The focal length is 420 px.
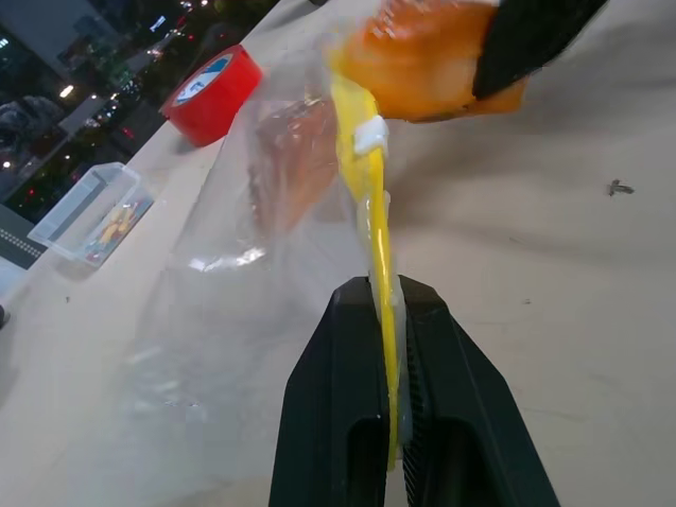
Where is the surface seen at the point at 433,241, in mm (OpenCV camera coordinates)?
(39, -5, 170)

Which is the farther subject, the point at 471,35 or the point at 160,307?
the point at 160,307

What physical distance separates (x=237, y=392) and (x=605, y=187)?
0.518 ft

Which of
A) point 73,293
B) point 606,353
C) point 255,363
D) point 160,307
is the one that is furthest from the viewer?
point 73,293

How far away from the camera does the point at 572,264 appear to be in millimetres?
132

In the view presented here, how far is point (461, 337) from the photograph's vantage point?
0.071m

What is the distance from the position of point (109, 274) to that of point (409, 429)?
0.358 m

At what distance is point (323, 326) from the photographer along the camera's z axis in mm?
76

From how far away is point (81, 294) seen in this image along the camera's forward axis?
1.199 ft

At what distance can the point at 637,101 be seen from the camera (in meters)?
0.157

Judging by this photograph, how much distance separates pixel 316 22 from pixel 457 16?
0.406 metres

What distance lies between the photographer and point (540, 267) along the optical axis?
0.137 meters

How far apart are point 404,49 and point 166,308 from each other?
197 mm

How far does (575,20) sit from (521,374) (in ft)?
0.353

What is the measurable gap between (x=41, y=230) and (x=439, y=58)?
1.454 feet

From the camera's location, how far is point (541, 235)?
14.4cm

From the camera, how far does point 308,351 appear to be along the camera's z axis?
0.237 ft

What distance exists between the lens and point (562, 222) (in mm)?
143

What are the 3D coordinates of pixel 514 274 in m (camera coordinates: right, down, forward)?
(0.059, 0.007, 0.141)

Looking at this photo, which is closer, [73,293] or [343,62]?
[343,62]

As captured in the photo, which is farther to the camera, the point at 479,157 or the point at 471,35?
the point at 479,157

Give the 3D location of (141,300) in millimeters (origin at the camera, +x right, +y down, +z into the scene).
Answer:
(-131, 32, 281)

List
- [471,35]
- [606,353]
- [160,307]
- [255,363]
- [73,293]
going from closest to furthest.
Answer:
[606,353] → [471,35] → [255,363] → [160,307] → [73,293]
